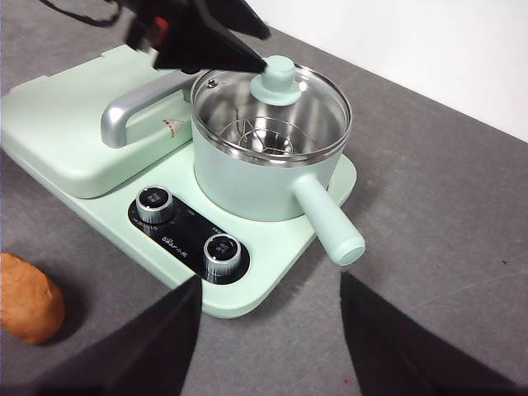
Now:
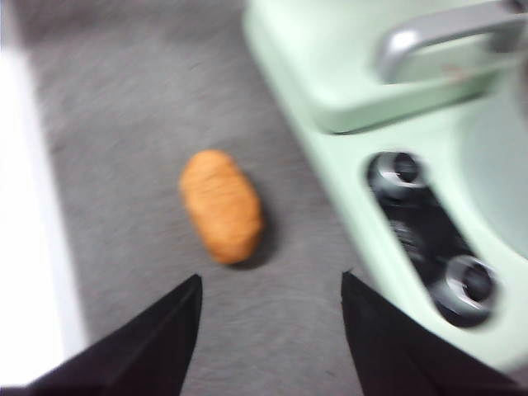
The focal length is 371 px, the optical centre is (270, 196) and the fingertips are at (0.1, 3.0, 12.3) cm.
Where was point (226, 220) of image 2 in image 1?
[20, 302]
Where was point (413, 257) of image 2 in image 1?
[182, 256]
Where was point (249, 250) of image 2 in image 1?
[53, 318]
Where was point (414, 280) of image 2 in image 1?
[192, 271]
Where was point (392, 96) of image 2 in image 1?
[130, 153]
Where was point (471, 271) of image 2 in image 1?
[213, 243]
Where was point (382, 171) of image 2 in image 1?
[144, 206]
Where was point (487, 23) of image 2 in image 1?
[167, 88]
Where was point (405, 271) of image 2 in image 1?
[182, 268]
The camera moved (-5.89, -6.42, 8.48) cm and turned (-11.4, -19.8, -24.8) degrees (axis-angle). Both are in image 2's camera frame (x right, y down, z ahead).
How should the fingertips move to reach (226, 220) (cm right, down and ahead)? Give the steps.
Same point in image 1: (20, 302)
Lens distortion: small
Without the rotation = (20, 302) rotated by (11.4, 19.8, 24.8) degrees = (172, 147)
Disparity in y = 147 - 220 = -73 px
Pixels from centre = 147 - 196 = -49 px
Depth = (focal length · move down - pixels from centre · move ahead) / disparity = (371 · (-6.42) - (-49) · 8.48) / (-73) = (-2381.82 - (-415.52)) / (-73) = -1966.3 / (-73) = 26.9 cm
Right of the camera = (x - centre x) · depth / focal length = (226 - 270) · 26.9 / 371 = -3.2 cm
Down from the camera = (y - centre y) · depth / focal length = (220 - 196) · 26.9 / 371 = 1.7 cm
From the fingertips = (right, down, depth) - fingertips = (-3.2, 1.7, 26.9) - (0.1, 3.0, 12.3) = (-3.3, -1.3, 14.6) cm
Between the fingers? no
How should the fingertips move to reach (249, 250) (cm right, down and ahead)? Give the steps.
Same point in image 1: (53, 318)
Lens distortion: small
Without the rotation = (53, 318) rotated by (11.4, 19.8, 24.8) degrees = (190, 170)
Disparity in y = 170 - 250 = -80 px
Pixels from centre = 170 - 196 = -26 px
Depth = (focal length · move down - pixels from centre · move ahead) / disparity = (371 · (-6.42) - (-26) · 8.48) / (-80) = (-2381.82 - (-220.48)) / (-80) = -2161.34 / (-80) = 27.0 cm
Right of the camera = (x - centre x) · depth / focal length = (249 - 270) · 27.0 / 371 = -1.5 cm
Down from the camera = (y - centre y) · depth / focal length = (250 - 196) · 27.0 / 371 = 3.9 cm
From the fingertips = (right, down, depth) - fingertips = (-1.5, 3.9, 27.0) - (0.1, 3.0, 12.3) = (-1.6, 0.9, 14.7) cm
Between the fingers? no
